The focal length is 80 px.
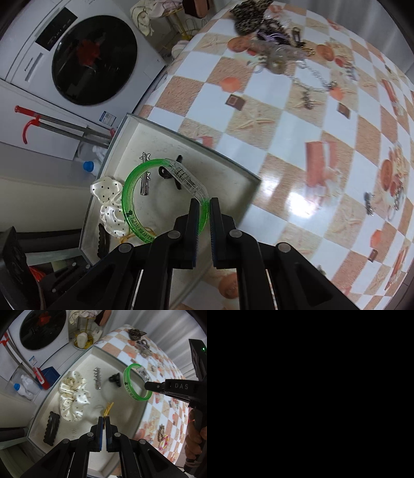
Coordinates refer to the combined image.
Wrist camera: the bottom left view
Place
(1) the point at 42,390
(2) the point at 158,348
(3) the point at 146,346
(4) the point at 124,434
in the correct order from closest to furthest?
(4) the point at 124,434
(3) the point at 146,346
(2) the point at 158,348
(1) the point at 42,390

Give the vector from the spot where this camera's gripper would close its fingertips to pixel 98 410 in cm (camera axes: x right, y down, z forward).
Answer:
(-1.3, -0.7, 5.3)

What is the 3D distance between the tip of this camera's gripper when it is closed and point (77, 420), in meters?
0.062

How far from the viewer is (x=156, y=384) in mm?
126

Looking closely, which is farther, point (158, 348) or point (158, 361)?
point (158, 348)

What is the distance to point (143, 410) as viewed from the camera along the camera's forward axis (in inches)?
7.31

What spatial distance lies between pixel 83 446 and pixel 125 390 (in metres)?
0.189

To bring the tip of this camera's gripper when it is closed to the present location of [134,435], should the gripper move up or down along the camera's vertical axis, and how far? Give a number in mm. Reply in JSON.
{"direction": "down", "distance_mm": 52}

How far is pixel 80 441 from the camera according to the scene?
0.204ft

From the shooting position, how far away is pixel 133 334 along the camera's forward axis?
0.987 feet

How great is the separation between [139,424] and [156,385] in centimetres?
9.9

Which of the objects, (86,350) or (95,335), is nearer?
(86,350)

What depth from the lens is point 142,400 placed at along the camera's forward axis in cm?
14.0

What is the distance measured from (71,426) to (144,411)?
178mm

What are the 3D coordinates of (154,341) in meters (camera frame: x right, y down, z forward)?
(0.538, -0.610, 0.557)

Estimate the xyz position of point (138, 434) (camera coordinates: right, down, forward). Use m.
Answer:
(0.101, 0.109, 0.204)

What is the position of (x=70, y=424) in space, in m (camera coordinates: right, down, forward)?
(-0.075, 0.057, 0.160)

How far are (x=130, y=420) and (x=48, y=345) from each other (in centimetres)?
94.1

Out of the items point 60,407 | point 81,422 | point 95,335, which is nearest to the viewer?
point 60,407

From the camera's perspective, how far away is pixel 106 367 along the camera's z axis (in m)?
0.218

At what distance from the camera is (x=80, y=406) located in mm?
146

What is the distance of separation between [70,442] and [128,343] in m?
0.398

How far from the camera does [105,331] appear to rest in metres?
0.737

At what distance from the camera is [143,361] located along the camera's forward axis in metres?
0.285

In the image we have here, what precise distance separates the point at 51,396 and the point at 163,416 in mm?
372

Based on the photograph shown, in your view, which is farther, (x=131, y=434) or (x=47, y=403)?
(x=131, y=434)

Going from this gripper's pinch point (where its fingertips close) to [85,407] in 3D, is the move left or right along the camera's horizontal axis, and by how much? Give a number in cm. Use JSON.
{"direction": "left", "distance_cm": 4.4}
